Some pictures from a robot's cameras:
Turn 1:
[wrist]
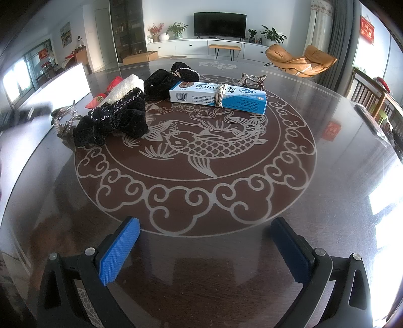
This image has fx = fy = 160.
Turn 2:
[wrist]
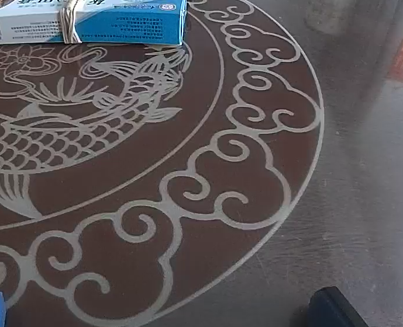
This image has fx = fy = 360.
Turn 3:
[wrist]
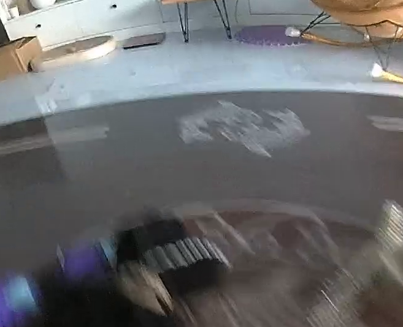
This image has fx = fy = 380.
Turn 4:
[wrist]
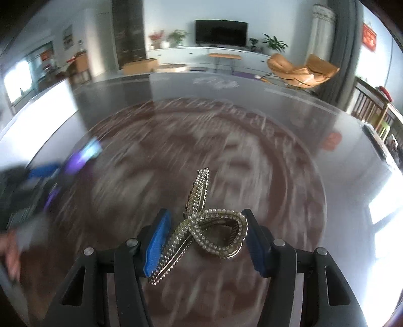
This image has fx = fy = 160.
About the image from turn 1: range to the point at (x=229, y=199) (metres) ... 0.13
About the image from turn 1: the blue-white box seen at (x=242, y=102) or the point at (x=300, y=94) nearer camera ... blue-white box seen at (x=242, y=102)
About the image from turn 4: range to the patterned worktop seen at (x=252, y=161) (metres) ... 0.16
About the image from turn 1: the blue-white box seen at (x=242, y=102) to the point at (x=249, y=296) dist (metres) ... 0.22
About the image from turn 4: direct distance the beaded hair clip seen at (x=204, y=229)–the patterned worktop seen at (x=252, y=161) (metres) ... 0.09
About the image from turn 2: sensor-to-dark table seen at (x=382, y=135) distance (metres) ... 0.18
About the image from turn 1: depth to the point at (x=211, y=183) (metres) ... 0.14
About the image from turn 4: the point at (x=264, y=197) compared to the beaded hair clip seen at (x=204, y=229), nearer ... beaded hair clip seen at (x=204, y=229)
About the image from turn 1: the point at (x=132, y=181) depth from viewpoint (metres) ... 0.14
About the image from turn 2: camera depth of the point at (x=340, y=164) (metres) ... 0.16
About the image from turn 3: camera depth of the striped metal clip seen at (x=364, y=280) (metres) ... 0.20
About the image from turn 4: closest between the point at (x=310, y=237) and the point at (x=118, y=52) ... point at (x=310, y=237)
